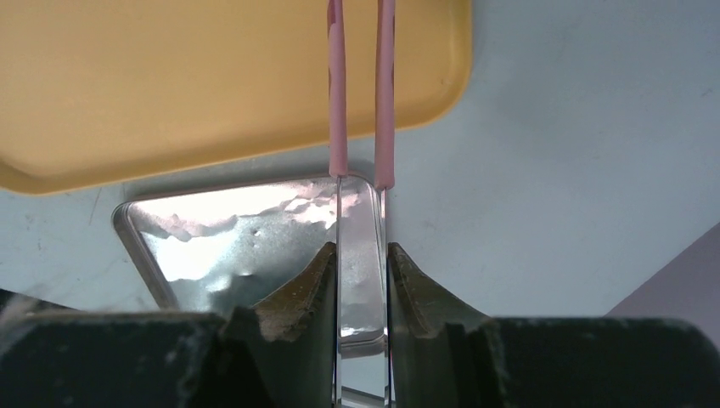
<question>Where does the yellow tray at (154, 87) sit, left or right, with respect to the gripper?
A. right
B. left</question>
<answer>B.</answer>
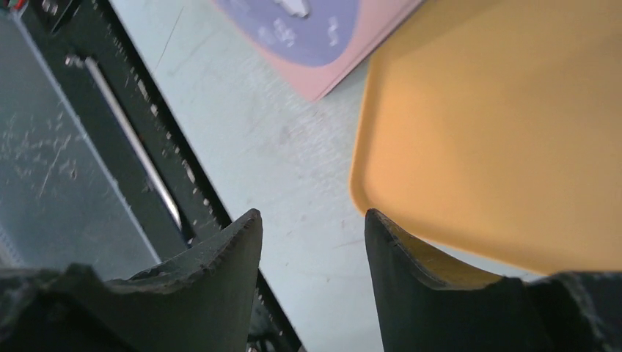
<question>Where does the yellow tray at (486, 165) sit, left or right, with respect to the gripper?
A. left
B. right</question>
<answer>B.</answer>
